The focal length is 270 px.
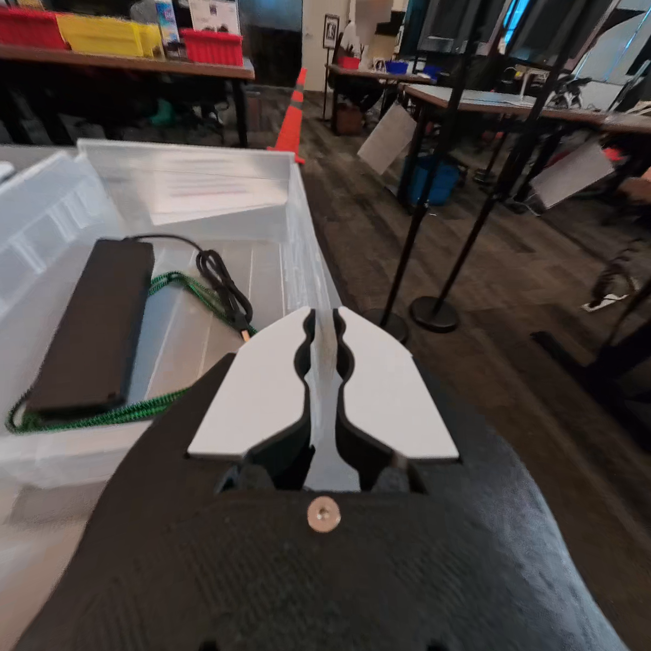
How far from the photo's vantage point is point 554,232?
218.8 cm

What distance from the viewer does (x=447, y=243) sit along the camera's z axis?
1.899m

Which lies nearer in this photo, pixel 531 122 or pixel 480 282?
pixel 531 122

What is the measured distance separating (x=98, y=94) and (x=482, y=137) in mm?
4689

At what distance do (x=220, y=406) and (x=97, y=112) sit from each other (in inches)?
100.46

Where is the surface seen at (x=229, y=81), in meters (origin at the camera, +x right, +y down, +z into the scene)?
(-0.517, -1.310, 1.464)

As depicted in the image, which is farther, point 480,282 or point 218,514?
point 480,282

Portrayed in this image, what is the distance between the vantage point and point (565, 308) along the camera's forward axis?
1.500 m

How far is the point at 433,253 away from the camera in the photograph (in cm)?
178.6

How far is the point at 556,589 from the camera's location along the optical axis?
0.148 ft

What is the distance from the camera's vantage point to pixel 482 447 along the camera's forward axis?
6.7 centimetres

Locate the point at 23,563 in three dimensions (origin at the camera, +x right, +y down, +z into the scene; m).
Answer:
(-0.151, 0.119, 0.137)

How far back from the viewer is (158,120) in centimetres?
295.9

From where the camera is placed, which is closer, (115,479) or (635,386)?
(115,479)

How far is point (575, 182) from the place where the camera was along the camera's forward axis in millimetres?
2126

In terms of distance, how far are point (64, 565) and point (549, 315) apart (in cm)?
186.4

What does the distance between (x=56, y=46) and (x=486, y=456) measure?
2.042m
